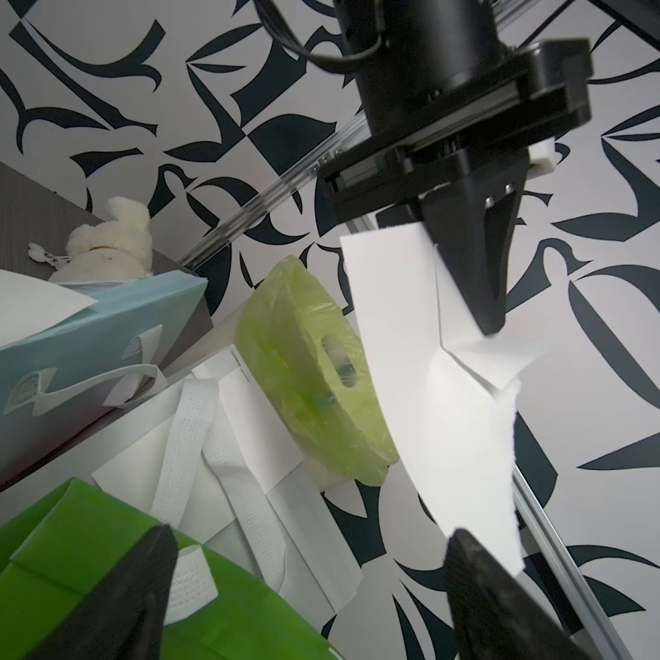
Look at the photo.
Please report the distance between the fingertips and the white paper sheet at x=429, y=400. [centimetres] No need to be exact. Say it as you would aloud. Answer: seven centimetres
